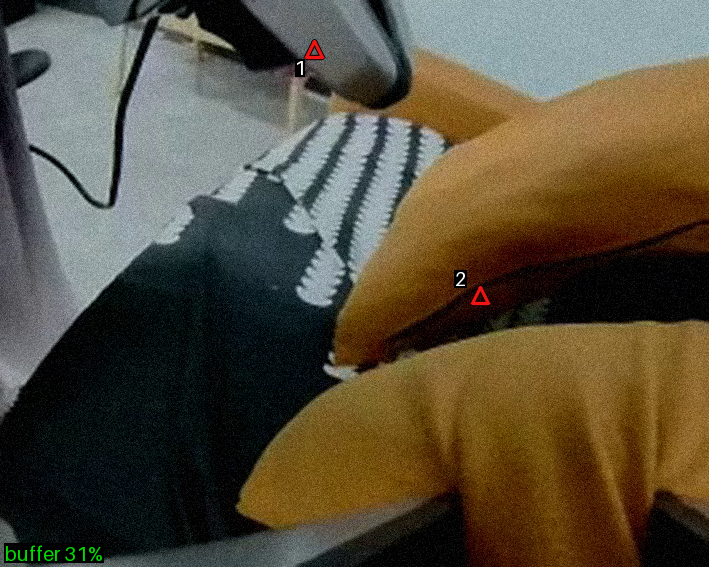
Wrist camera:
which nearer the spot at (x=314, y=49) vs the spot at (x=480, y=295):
the spot at (x=314, y=49)
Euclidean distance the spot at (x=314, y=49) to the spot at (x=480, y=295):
24.6 centimeters
